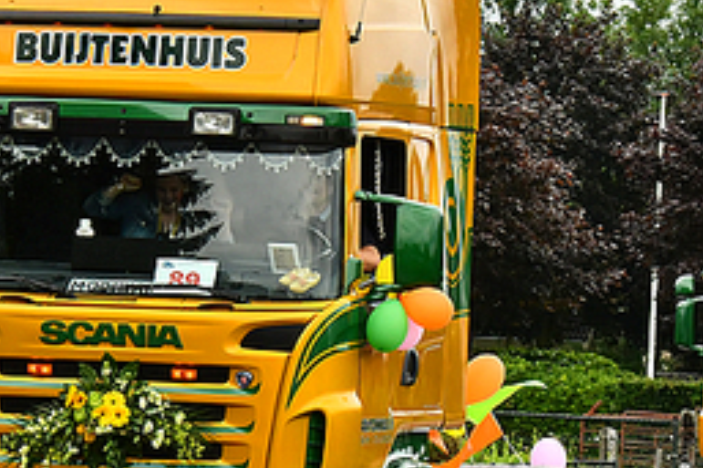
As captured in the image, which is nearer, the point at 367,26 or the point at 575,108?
the point at 367,26

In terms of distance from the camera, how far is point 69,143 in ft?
42.4

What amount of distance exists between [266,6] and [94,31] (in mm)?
880

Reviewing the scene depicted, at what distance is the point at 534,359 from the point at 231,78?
4371 centimetres

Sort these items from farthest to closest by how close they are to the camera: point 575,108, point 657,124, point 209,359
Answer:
1. point 575,108
2. point 657,124
3. point 209,359

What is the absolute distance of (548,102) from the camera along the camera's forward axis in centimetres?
5921

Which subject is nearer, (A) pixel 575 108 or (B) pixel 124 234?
(B) pixel 124 234

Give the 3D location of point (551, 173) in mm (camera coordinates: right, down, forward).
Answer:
(4219, -1270, 54521)

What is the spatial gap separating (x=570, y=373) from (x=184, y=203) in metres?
39.3

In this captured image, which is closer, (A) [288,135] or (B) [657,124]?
(A) [288,135]

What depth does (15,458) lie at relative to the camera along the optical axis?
12693 mm

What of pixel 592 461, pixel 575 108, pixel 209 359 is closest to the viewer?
pixel 209 359

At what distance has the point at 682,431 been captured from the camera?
39.7 metres

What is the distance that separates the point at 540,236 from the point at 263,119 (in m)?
42.3

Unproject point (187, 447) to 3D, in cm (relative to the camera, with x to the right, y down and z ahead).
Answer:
(-80, 104, 1251)

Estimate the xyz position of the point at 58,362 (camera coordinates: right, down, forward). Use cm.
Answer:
(-143, 63, 1260)

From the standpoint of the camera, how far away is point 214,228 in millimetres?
12742

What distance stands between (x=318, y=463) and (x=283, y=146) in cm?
159

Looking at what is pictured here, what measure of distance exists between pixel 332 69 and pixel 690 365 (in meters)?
60.0

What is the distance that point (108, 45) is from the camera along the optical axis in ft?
42.8

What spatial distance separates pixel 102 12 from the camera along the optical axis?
13.1 meters

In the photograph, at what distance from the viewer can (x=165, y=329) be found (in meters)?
12.5

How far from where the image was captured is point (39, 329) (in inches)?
495
